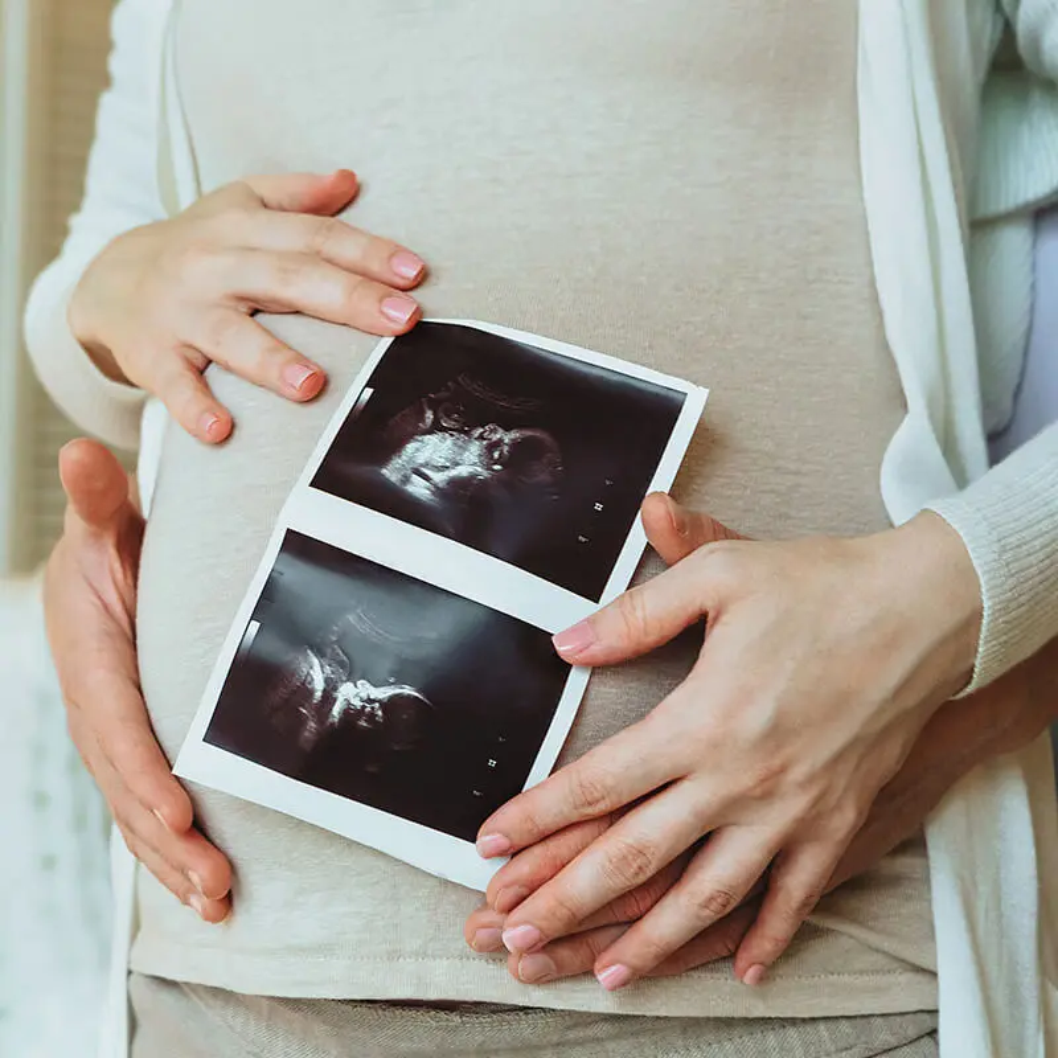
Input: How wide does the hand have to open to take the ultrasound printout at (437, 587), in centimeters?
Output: 10.8 centimeters
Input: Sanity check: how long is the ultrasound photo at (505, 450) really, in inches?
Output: 3.9 inches
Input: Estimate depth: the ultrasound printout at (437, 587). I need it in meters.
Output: 0.540 meters
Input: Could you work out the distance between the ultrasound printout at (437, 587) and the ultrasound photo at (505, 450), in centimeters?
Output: 5.3 centimeters
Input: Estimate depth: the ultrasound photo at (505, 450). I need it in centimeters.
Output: 56.2 centimeters
